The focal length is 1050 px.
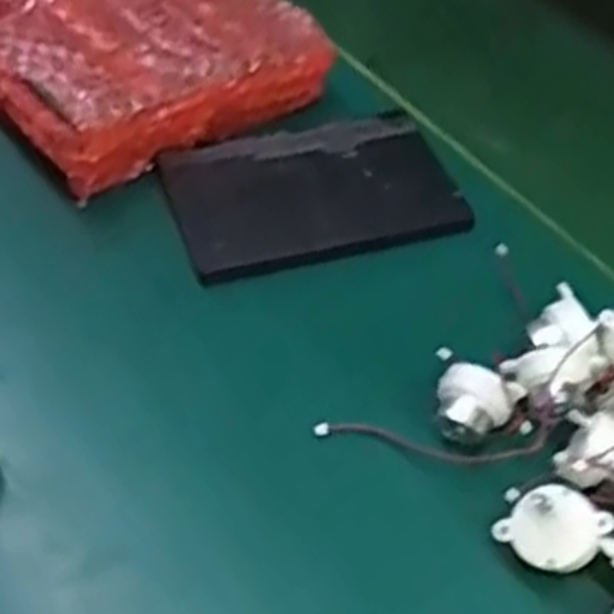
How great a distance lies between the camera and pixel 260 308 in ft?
1.694

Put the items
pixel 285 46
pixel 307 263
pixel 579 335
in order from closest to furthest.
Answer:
pixel 579 335, pixel 307 263, pixel 285 46

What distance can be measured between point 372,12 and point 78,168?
73.6 cm

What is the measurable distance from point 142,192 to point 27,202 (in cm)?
6.4

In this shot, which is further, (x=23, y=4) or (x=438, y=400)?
(x=23, y=4)

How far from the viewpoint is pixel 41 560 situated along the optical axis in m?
0.432

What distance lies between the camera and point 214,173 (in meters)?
0.567

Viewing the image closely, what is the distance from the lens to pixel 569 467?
0.434 meters

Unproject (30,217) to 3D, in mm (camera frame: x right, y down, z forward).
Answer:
(-150, -49, 569)

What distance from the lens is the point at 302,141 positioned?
0.595 m

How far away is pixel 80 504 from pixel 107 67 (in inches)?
9.78

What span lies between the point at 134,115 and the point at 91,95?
25 mm

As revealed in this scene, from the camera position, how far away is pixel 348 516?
1.454 ft

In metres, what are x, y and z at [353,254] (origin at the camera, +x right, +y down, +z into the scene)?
(0.023, -0.026, 0.541)

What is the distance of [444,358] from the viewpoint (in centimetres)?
47.5

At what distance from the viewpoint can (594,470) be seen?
0.431 meters

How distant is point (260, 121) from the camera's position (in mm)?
608

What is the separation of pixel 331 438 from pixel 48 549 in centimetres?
13.2

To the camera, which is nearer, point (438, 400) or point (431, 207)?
point (438, 400)

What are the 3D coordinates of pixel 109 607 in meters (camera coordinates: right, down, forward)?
(-0.079, 0.120, 0.411)

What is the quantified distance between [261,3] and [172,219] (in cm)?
16.2

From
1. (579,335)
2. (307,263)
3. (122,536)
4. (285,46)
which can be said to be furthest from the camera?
(285,46)

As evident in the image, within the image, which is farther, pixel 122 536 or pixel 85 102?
pixel 85 102
